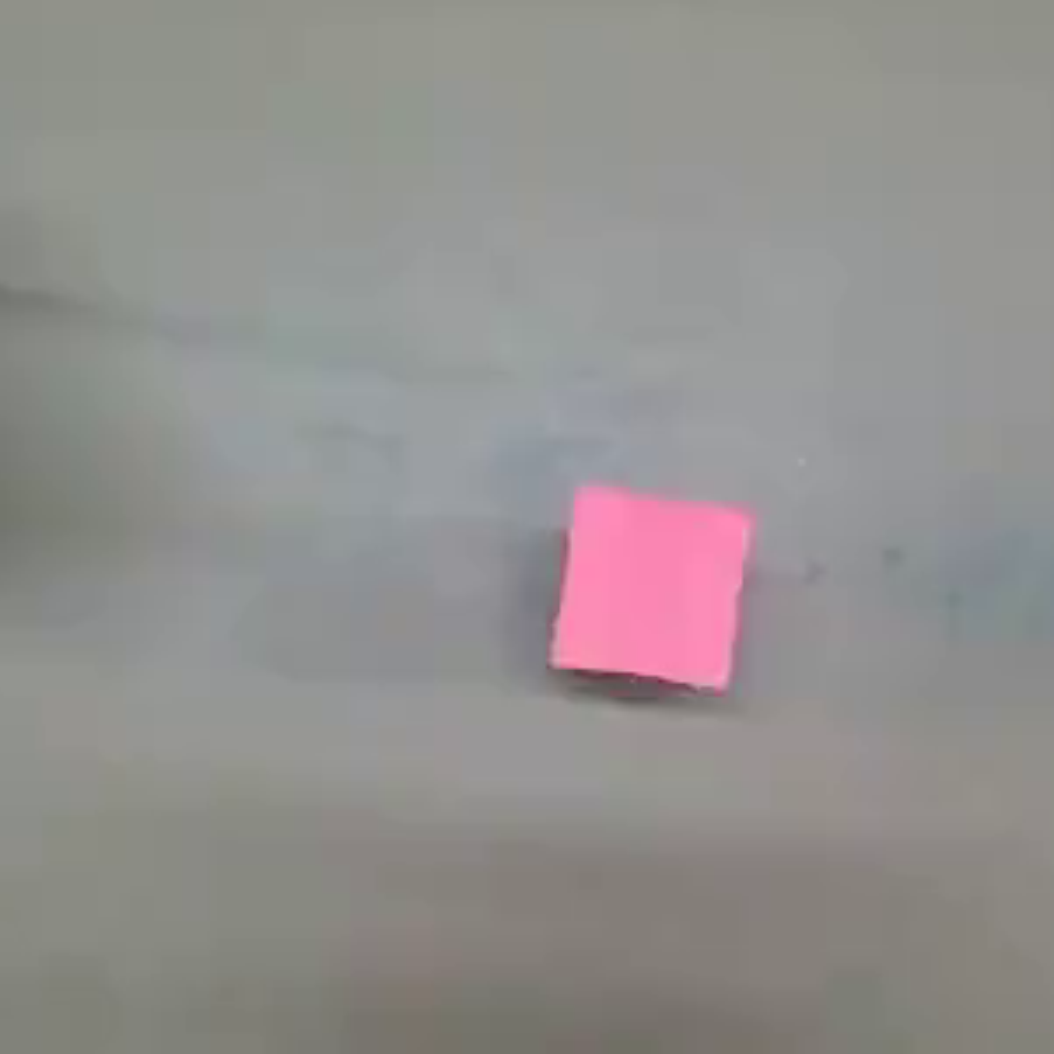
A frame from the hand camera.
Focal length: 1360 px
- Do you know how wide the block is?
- 6 cm
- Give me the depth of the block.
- 45 cm
